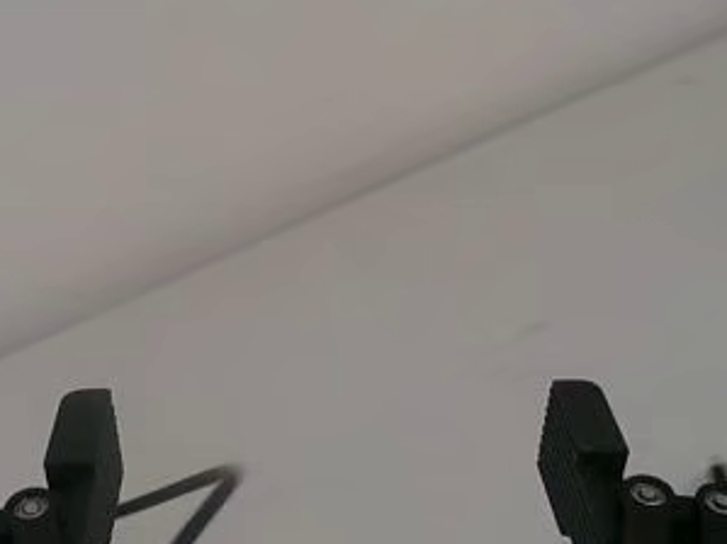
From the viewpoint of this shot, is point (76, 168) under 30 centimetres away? No
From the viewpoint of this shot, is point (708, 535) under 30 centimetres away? Yes
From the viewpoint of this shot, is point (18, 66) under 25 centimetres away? No
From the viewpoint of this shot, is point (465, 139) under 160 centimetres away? Yes
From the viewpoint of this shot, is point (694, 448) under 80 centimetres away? Yes
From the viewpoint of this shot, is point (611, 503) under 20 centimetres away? Yes
